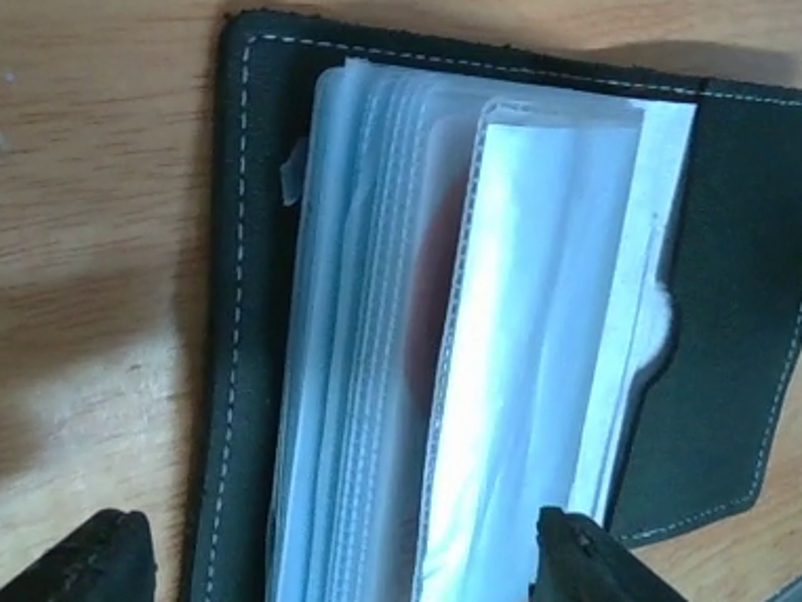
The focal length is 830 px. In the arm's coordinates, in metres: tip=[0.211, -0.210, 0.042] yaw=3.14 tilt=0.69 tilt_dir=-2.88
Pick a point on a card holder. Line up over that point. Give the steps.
Card holder: pixel (767, 146)
Going straight down, the gripper lands at: (213, 453)
Offset right in the image ≈ 0.127 m
Offset up in the image ≈ 0.035 m
Image right, in the arm's axes = (cos(yaw), sin(yaw)) = (cos(3.14), sin(3.14)) = (-1.000, 0.002)
Image up, in the arm's axes = (-sin(yaw), cos(yaw)) = (-0.002, -1.000)
Move = offset right × image right + offset up × image up = 0.127 × (-1.000, 0.002) + 0.035 × (-0.002, -1.000) = (-0.127, -0.035) m
New position = tip + move = (0.211, -0.210) + (-0.127, -0.035) = (0.084, -0.245) m
Length of the move = √((-0.127)² + (-0.035)²) = 0.132 m
Lined up already (within 0.02 m)? 0.132 ≥ 0.02, so no
